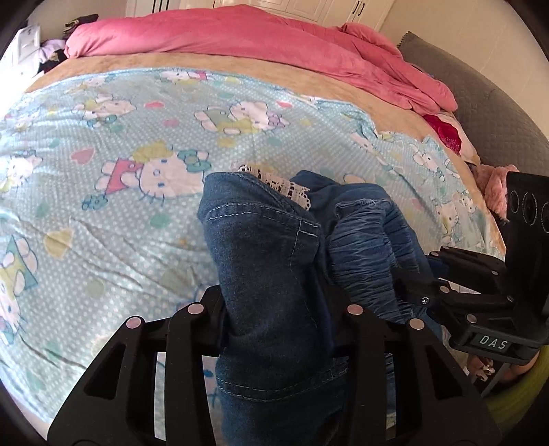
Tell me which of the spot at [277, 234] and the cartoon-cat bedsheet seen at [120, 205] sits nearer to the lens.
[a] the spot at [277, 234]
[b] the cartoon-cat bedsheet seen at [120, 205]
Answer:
[a] the spot at [277, 234]
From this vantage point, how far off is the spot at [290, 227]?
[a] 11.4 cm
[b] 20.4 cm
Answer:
[a] 11.4 cm
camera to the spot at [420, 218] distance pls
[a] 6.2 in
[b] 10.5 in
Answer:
[b] 10.5 in
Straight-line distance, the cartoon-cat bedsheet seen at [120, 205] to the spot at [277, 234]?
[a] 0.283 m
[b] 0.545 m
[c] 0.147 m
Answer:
[c] 0.147 m
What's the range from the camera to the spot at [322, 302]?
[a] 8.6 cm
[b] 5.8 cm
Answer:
[a] 8.6 cm
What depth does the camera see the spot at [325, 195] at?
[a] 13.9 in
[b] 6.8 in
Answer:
[b] 6.8 in
